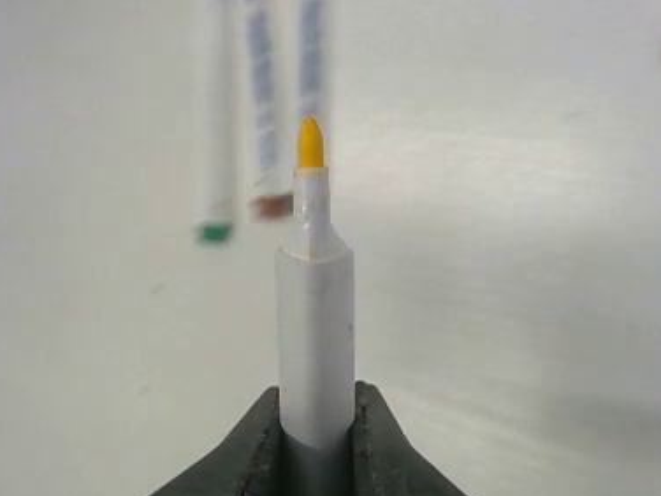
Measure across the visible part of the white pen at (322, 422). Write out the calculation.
Physical size ≈ 1.2 cm
Opposite edges: (281, 423), (351, 422)
Size in pixels = √((351 − 281)² + (423 − 422)²) = 70 px
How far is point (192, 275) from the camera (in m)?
0.272
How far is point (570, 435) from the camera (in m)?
0.210
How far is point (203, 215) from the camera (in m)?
0.267
